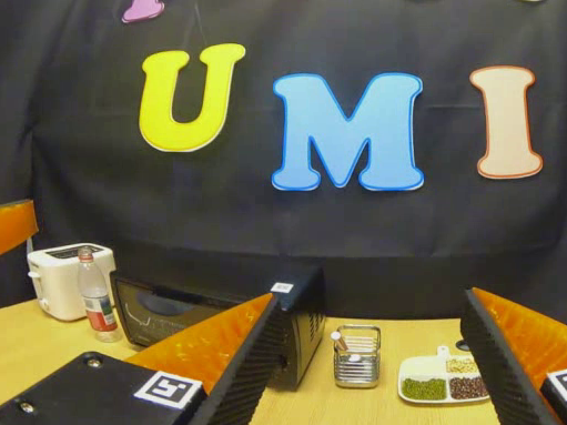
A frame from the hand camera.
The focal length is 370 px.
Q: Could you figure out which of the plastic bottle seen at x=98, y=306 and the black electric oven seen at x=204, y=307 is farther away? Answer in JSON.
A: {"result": "plastic bottle"}
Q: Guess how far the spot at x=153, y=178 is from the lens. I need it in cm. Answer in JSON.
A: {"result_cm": 90.7}
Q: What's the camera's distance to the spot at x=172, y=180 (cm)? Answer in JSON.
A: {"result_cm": 89.4}
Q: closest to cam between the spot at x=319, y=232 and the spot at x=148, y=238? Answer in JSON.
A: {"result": "spot at x=319, y=232"}
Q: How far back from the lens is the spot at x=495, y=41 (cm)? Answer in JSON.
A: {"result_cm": 66.1}
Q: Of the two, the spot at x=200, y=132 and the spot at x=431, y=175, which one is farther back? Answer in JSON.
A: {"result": "spot at x=200, y=132"}
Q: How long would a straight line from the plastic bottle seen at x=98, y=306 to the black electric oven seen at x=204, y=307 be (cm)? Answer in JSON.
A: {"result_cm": 24.7}
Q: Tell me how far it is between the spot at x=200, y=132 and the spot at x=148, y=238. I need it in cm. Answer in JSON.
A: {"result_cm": 35.0}
